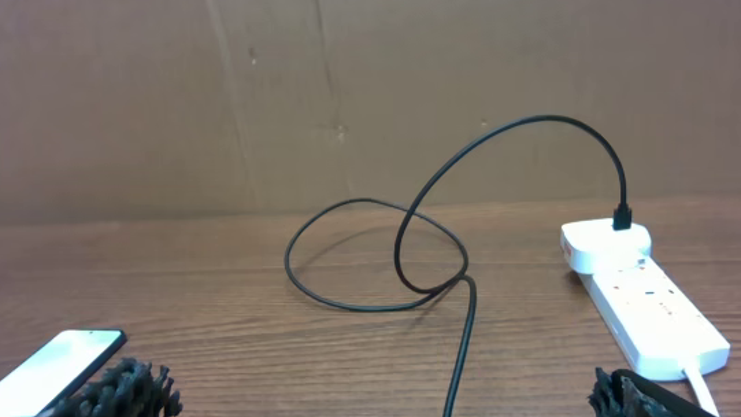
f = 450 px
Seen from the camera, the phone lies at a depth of thirty-nine centimetres.
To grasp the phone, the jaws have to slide left.
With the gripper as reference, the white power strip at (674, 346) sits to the right.
